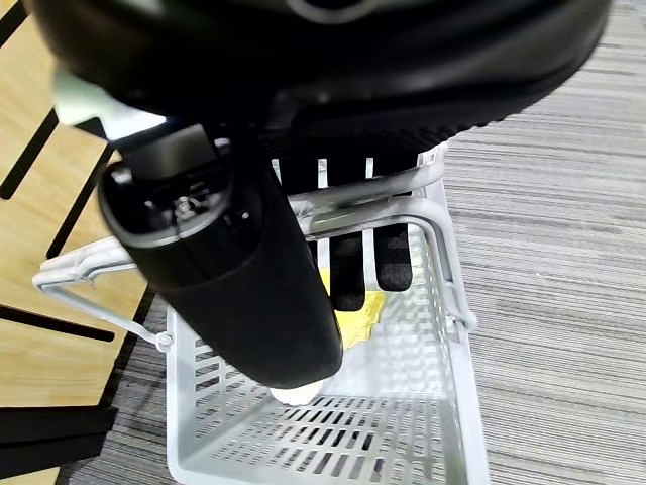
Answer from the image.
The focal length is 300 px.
Tell me which of the spot at (610, 169) and the spot at (6, 113) is more distant from the lens. Use a full sentence.
Answer: Measured from the camera, the farther of the spot at (610, 169) and the spot at (6, 113) is the spot at (610, 169).
Tell me which of the spot at (202, 310) and the spot at (328, 441) is more distant from the lens. Use a full sentence.
Answer: Measured from the camera, the farther of the spot at (202, 310) and the spot at (328, 441) is the spot at (328, 441).
Tell me which of the spot at (596, 236) and the spot at (244, 205) is more distant from the lens. Use a full sentence.
Answer: Measured from the camera, the farther of the spot at (596, 236) and the spot at (244, 205) is the spot at (596, 236).
From this vantage point, how far off is the spot at (50, 46)? Use a full sentence.
Answer: The spot at (50, 46) lies at roughly 4.7 cm from the camera.
